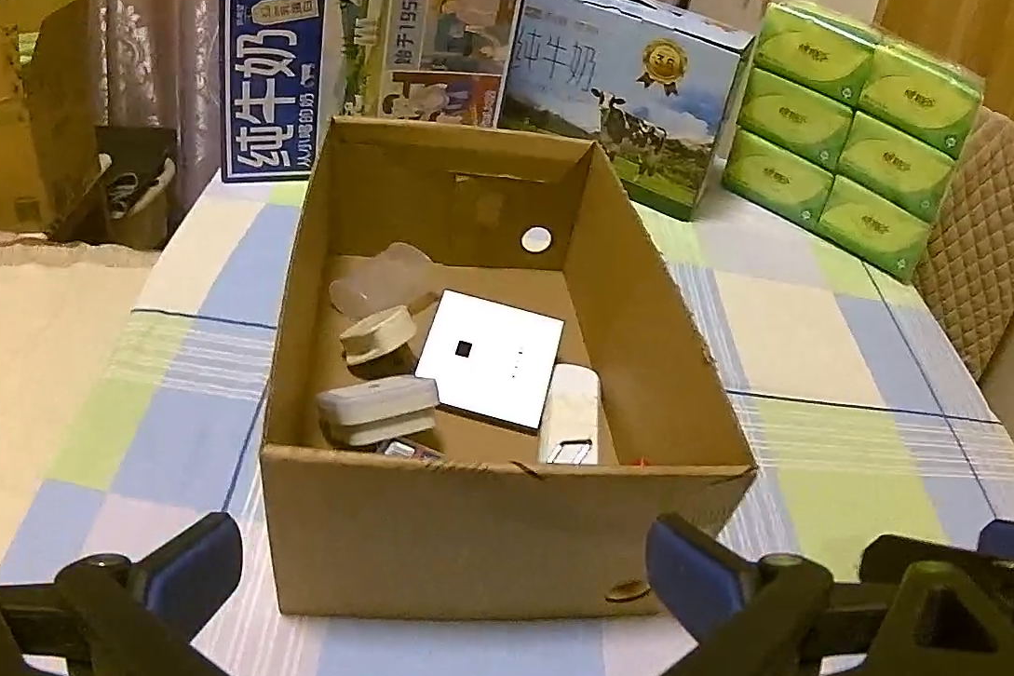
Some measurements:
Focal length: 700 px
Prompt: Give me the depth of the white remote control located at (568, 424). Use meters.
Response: About 0.452 m from the camera.

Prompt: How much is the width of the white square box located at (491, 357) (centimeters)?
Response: I'd estimate 8.9 cm.

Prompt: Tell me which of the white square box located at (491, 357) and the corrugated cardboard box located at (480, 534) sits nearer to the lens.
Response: The corrugated cardboard box is nearer.

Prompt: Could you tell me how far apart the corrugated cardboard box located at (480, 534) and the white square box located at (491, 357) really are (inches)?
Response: That's roughly 7.9 in.

